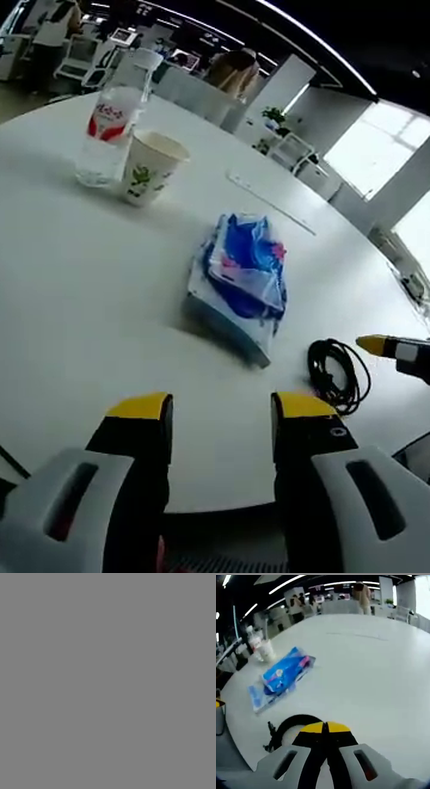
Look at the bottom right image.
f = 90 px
Of the spot at pixel (275, 622) and the spot at pixel (263, 710), which sits deeper in the scene?
Answer:
The spot at pixel (275, 622)
For this image, is the spot at pixel (314, 622) less than 150 cm away from the camera? Return a boolean.
Answer:
True
Is the spot at pixel (263, 620) in excess of 200 cm from the lens? Return a boolean.
Answer:
True
Need depth of the spot at pixel (247, 683) from the camera. (Unit: cm) A rough figure will do.
Answer:
28 cm
Give an estimate of the distance between the spot at pixel (275, 622) and the spot at pixel (340, 602). (Unit: cm) A rough figure will do.
Answer:
391 cm
